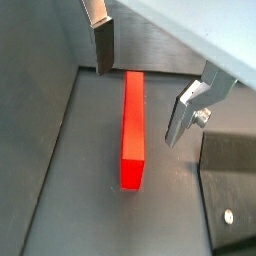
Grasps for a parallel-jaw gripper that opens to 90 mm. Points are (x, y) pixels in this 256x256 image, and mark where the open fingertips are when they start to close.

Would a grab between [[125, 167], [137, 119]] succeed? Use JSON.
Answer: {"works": false, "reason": "too_narrow"}

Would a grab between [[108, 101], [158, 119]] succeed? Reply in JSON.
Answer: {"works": true}

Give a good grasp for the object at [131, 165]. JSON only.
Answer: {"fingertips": [[115, 127], [149, 130]]}

